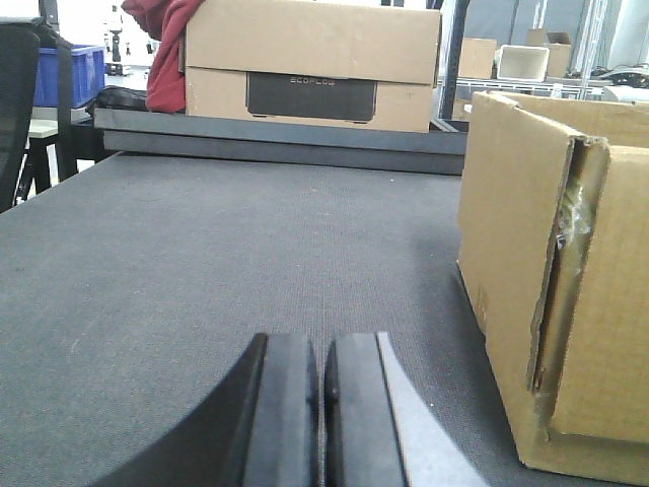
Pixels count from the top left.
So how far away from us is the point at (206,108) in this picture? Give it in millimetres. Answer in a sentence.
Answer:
The point at (206,108) is at a depth of 932 mm.
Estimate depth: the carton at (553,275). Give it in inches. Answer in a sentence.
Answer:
Relative to the camera, the carton at (553,275) sits at a depth of 10.5 in.
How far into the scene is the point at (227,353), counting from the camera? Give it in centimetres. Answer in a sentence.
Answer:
From where the picture was taken, the point at (227,353) is about 38.7 cm away.
